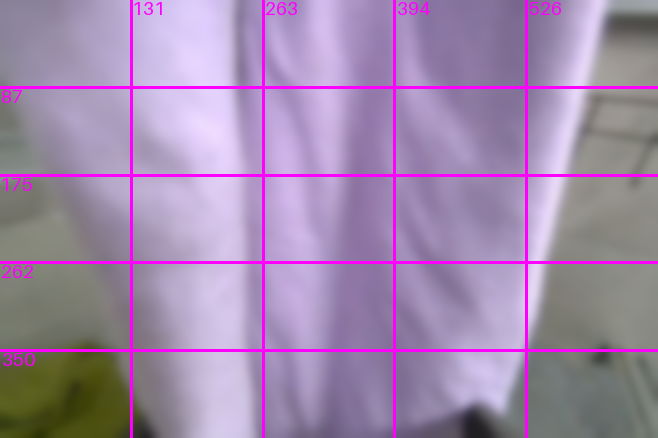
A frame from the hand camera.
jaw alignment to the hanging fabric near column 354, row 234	Right: 1.1 centimeters, up: 5.7 centimeters
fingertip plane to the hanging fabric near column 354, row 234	1.4 centimeters
